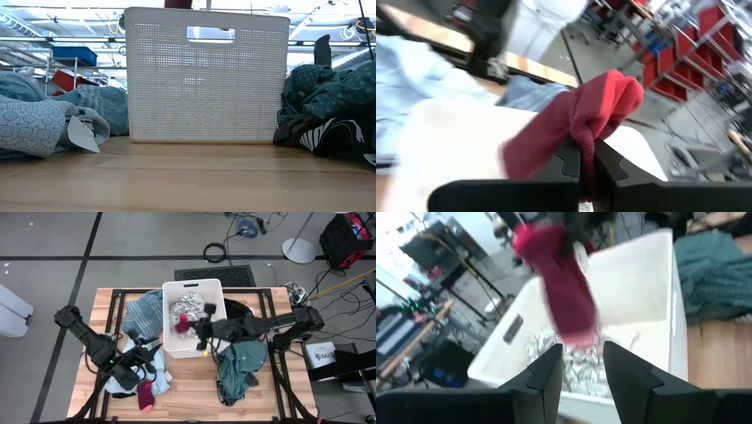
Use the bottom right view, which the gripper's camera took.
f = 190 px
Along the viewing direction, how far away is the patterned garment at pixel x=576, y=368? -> Around 41.2 cm.
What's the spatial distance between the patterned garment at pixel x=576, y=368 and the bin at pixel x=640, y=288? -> Around 22.3 cm.
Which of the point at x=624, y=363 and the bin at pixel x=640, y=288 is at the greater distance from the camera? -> My answer is the bin at pixel x=640, y=288.
